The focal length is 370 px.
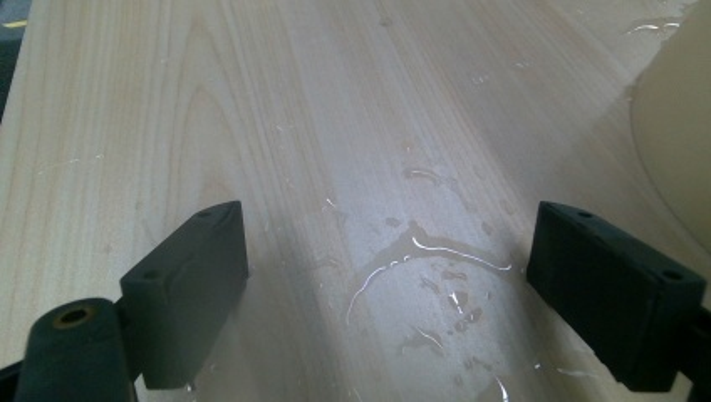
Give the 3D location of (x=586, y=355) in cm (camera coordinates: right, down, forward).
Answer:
(5.9, 4.0, 9.2)

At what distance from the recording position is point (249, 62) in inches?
5.72

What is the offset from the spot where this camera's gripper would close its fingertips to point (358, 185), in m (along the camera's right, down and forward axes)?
(-0.008, -0.011, 0.005)

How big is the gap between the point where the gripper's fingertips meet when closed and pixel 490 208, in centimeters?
3.3

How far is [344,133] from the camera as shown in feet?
0.418

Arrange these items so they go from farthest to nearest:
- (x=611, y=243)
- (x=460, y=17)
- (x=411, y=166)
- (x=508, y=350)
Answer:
(x=460, y=17) > (x=411, y=166) > (x=508, y=350) > (x=611, y=243)

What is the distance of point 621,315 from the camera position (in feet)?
0.214

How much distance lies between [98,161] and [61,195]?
1.5cm

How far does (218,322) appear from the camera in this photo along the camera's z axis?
0.075 metres

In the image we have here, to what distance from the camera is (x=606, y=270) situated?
6.8 centimetres

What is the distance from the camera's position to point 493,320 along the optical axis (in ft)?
0.318

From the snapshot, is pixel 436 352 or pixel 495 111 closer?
pixel 436 352

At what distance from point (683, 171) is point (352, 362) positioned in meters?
0.109

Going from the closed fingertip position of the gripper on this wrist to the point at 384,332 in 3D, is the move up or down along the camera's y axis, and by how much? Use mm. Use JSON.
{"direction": "down", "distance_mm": 28}

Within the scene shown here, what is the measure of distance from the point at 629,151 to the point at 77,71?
0.208 metres

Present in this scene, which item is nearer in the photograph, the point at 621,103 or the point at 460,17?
the point at 621,103

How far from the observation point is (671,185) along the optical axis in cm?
10.9

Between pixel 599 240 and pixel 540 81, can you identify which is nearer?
pixel 599 240

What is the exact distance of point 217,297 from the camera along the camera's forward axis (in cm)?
7.4

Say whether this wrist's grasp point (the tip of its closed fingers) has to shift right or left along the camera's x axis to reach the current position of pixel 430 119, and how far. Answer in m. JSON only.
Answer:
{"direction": "right", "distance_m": 0.018}

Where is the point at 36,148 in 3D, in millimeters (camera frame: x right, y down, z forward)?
(-111, -18, 126)

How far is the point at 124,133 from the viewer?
12.9 cm

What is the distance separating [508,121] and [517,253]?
0.165 feet

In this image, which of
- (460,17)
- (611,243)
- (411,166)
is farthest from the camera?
(460,17)

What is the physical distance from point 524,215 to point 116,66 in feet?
0.533

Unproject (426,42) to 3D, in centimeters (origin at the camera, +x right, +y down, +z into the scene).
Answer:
(3.0, -6.5, 15.0)

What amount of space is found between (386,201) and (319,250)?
0.026m
